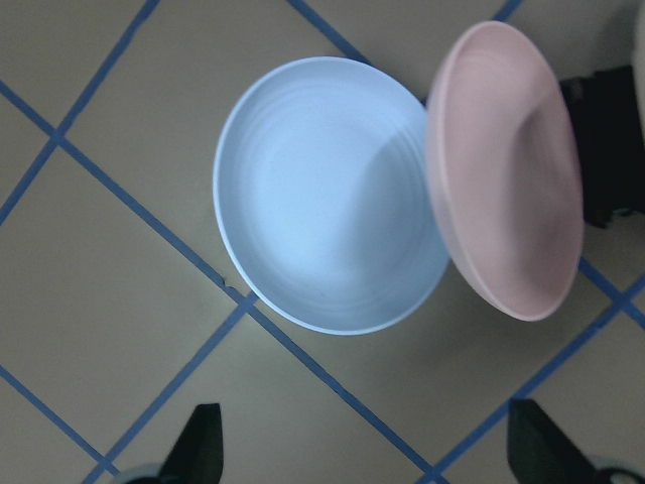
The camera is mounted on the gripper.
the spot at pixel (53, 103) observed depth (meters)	0.43
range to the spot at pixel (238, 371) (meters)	0.46
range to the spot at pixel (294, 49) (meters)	0.40
